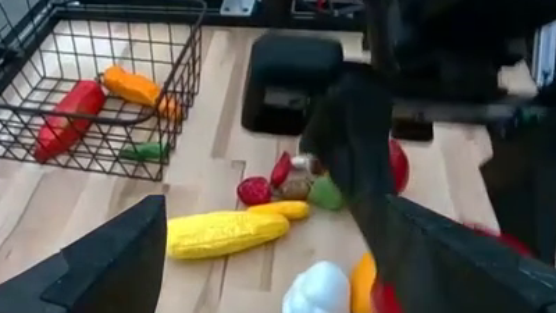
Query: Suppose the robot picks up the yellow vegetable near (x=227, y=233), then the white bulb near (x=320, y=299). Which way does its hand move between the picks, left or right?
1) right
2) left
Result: 1
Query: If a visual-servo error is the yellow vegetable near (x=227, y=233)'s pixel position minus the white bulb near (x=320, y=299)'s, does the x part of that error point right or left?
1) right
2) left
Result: 2
